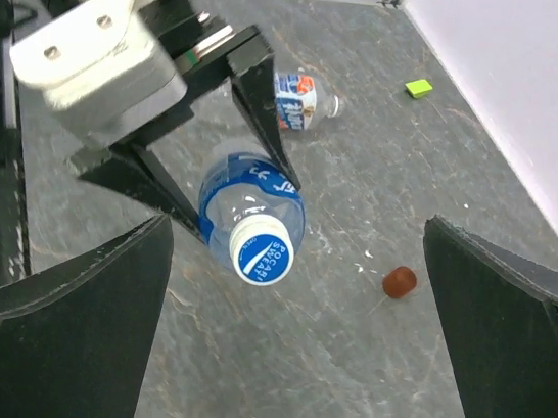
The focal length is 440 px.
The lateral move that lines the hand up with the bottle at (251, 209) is 26 mm left.
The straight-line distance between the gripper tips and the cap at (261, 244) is 63 mm.
